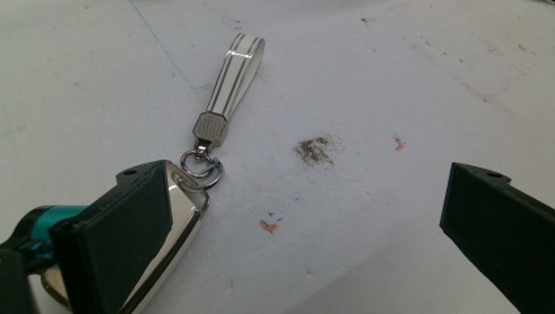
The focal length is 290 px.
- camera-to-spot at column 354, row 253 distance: 14.0 centimetres
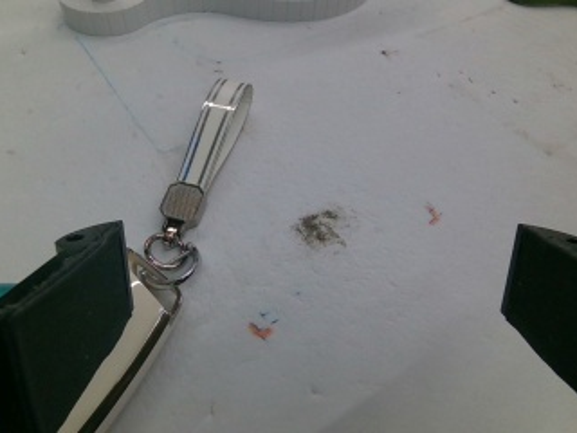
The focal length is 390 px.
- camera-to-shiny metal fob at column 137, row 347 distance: 12.9 centimetres
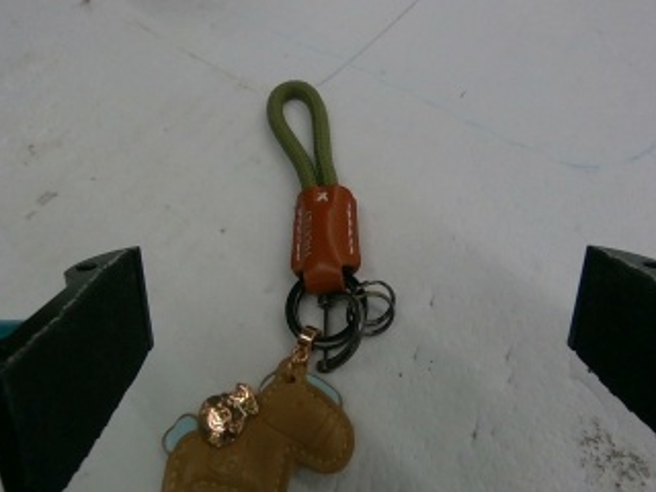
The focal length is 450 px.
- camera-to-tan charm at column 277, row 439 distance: 13.0 centimetres
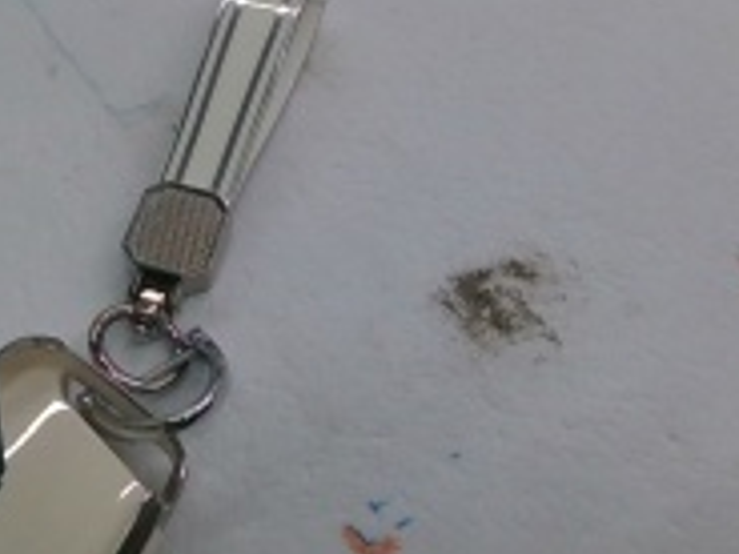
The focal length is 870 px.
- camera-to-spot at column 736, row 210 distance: 19.3 centimetres
